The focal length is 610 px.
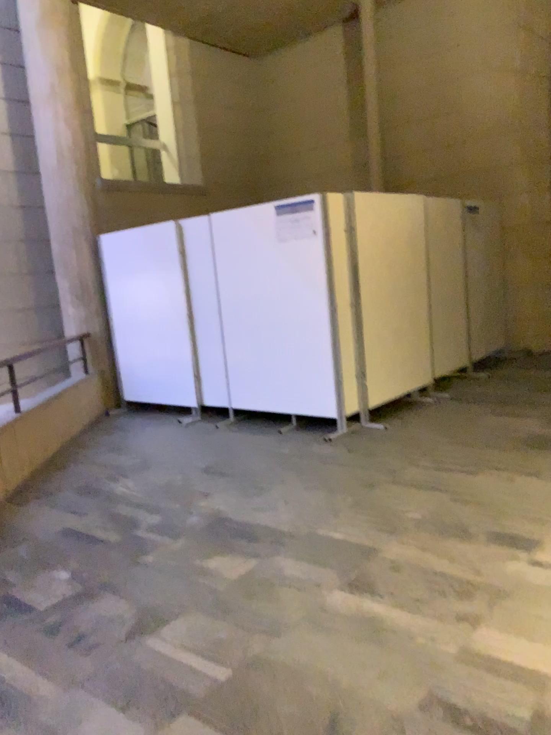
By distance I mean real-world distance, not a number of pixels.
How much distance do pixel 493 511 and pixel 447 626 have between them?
1.19 m

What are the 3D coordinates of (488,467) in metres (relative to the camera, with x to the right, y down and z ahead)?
(1.40, 0.71, 4.02)

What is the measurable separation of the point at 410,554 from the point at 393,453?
64.4 inches

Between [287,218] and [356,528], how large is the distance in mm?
2692

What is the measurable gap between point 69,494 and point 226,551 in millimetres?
1621

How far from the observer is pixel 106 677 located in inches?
86.1

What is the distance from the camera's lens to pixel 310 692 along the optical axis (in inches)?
79.1

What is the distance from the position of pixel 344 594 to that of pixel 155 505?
1.68 meters

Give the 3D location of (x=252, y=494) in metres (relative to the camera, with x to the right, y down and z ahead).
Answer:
(-0.14, 0.87, 3.95)

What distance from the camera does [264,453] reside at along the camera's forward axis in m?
4.80

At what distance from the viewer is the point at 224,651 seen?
7.49 feet

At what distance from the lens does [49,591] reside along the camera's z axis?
2.90 metres

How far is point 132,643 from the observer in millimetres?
2396

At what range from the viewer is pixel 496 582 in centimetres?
259

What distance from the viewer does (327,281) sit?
15.9ft

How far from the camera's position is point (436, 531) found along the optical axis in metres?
3.15

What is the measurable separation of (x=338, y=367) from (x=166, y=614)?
8.94 ft

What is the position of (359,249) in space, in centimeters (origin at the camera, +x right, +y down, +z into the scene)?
(68, -88, 493)
